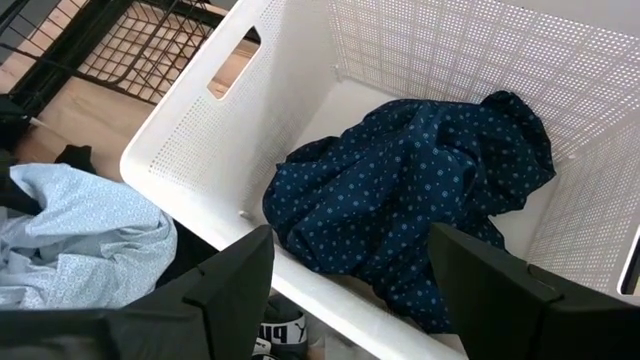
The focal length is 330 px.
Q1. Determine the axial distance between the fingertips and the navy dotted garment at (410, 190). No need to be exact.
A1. 17 cm from the fingertips.

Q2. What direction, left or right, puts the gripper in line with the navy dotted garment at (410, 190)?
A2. It's right for the navy dotted garment at (410, 190).

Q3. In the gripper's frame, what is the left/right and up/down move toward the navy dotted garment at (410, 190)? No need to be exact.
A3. The gripper should go 6 cm to the right and 5 cm down.

